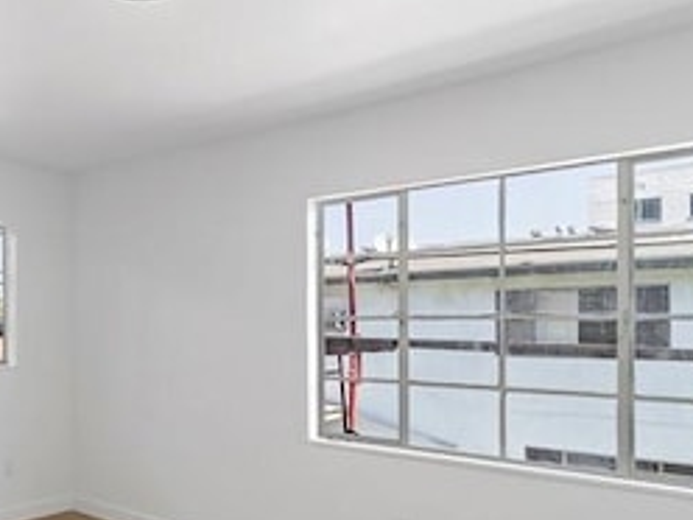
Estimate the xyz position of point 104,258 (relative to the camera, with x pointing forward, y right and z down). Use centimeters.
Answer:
(457, -175, -2)

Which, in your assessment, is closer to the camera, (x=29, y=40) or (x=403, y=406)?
(x=29, y=40)

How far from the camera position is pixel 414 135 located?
3597mm

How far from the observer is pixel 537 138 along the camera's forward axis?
10.9 ft

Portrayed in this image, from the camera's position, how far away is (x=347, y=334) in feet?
12.8

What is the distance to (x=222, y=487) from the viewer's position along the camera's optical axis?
3936mm

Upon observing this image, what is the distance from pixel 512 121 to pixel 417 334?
1.08m

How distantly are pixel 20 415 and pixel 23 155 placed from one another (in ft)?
5.94

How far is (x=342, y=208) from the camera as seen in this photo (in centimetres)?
396

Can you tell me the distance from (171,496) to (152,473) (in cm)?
22

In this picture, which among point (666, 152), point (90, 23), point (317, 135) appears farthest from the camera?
point (317, 135)

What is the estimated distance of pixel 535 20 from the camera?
292 centimetres

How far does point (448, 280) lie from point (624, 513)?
1.23 meters

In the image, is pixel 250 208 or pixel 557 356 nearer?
pixel 557 356

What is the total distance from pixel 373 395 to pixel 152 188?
1978 millimetres

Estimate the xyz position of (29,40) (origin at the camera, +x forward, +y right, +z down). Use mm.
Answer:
(2568, -1288, -896)

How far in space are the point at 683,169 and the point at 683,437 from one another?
1058 mm

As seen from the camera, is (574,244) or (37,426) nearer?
(574,244)

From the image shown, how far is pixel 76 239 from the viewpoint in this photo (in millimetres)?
4748

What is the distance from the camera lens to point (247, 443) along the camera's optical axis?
12.8 feet

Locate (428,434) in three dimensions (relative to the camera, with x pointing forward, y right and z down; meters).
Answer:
(3.56, 0.36, 0.89)

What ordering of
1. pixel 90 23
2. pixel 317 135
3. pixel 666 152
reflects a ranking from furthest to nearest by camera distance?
pixel 317 135 > pixel 666 152 > pixel 90 23

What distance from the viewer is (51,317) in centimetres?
455
